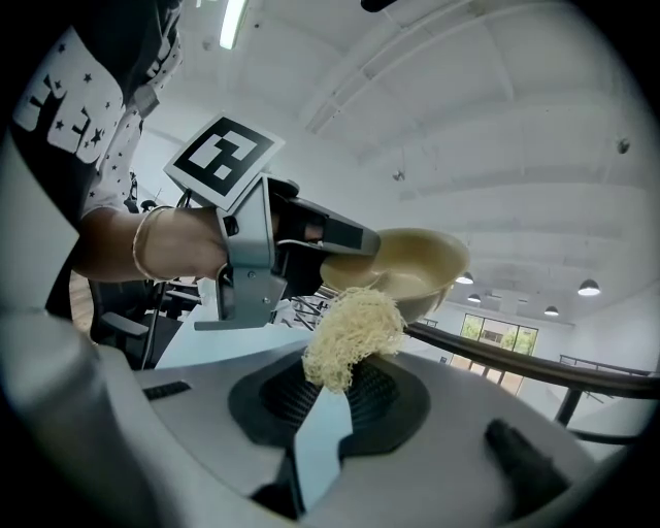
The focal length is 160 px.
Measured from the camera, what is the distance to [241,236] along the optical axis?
100 mm

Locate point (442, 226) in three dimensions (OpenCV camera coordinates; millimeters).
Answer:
(3170, -1092, 3906)

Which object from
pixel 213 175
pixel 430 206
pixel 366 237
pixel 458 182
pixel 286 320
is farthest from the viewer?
pixel 430 206

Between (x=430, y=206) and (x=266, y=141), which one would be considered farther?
(x=430, y=206)

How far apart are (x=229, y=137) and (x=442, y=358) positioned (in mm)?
8332

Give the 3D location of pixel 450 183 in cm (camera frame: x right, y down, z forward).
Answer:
(238.8, -165.4, 253.6)

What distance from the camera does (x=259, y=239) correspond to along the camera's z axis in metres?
0.103

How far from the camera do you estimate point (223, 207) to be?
0.303ft

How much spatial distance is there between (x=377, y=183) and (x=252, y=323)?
3937 mm

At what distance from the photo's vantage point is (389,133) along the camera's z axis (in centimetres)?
208.7

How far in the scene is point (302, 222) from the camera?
0.129 meters

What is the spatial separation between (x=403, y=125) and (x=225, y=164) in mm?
2968

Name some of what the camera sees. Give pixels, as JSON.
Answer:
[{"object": "scrubber", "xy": [351, 335]}]

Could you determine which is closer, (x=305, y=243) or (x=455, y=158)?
(x=305, y=243)

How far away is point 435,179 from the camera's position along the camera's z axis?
2649 millimetres

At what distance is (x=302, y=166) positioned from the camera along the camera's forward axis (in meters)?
2.686

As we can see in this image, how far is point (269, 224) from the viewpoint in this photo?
10.4cm

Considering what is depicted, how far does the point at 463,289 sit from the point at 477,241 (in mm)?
2506
